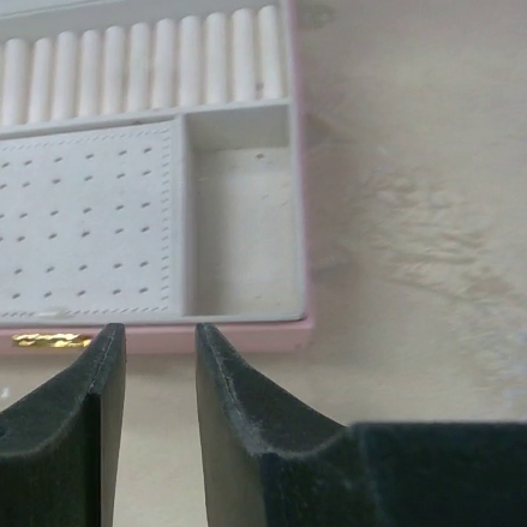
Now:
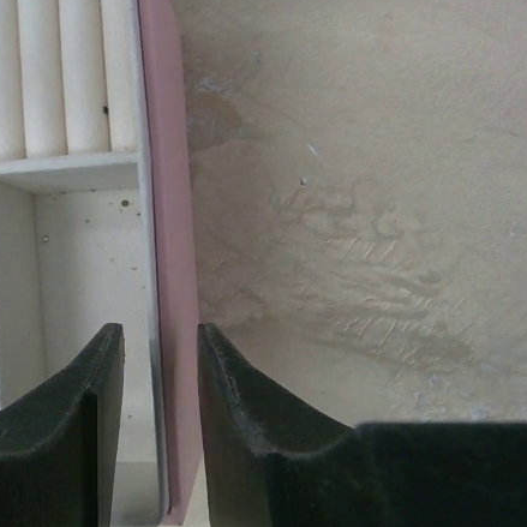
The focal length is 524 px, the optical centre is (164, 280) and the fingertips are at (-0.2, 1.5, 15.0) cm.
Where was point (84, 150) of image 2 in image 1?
[249, 101]
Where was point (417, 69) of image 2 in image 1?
[453, 100]
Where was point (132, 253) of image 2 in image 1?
[265, 188]
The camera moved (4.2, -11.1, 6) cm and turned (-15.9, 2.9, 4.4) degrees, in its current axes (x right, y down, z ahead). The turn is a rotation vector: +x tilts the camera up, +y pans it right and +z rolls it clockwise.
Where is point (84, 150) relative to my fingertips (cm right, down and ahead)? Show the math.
Same point in image 1: (249, 101)
Lens distortion: small
Corrected for the turn = (249, 101) rotated by (15.9, -2.9, -4.4) degrees = (211, -88)
Disparity in y = -88 − 150 = -238 px
Pixels from centre = -88 − 280 = -368 px
Depth = (focal length × move down − pixels from centre × move ahead) / disparity = (524 × (-11.1) − (-368) × 6) / (-238) = (-5816.4 − (-2208)) / (-238) = -3608.4 / (-238) = 15.2 cm
Right of the camera = (x − centre x) × depth / focal length = (84 − 164) × 15.2 / 524 = -2.3 cm
Down from the camera = (y − centre y) × depth / focal length = (150 − 280) × 15.2 / 524 = -3.8 cm
From the fingertips = (right, down, depth) − fingertips = (-2.3, -3.8, 15.2) − (-0.2, 1.5, 15.0) = (-2.1, -5.3, 0.2) cm
Between the fingers? no
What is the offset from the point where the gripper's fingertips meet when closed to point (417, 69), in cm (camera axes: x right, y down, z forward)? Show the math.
Same point in image 1: (453, 100)
Lens distortion: small
Corrected for the turn = (453, 100) rotated by (15.9, -2.9, -4.4) degrees = (439, -102)
Disparity in y = -102 − 69 = -171 px
Pixels from centre = -102 − 280 = -382 px
Depth = (focal length × move down − pixels from centre × move ahead) / disparity = (524 × (-11.1) − (-382) × 6) / (-171) = (-5816.4 − (-2292)) / (-171) = -3524.4 / (-171) = 20.6 cm
Right of the camera ≈ 10.1 cm
Down from the camera ≈ -8.4 cm
From the fingertips = (right, down, depth) − fingertips = (10.1, -8.4, 20.6) − (-0.2, 1.5, 15.0) = (10.3, -9.9, 5.6) cm
Between the fingers? no
